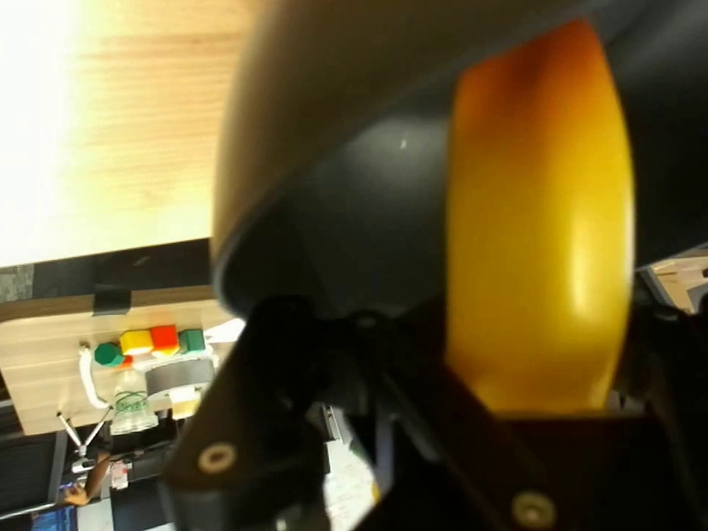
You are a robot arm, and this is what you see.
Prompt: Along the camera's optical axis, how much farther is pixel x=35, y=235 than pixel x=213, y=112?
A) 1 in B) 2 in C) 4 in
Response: B

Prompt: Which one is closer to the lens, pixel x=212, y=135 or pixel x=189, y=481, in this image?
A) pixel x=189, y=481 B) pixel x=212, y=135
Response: A

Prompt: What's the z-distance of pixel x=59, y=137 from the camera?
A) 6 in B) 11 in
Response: A

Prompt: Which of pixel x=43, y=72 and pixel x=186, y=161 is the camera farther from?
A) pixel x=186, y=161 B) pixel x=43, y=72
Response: A

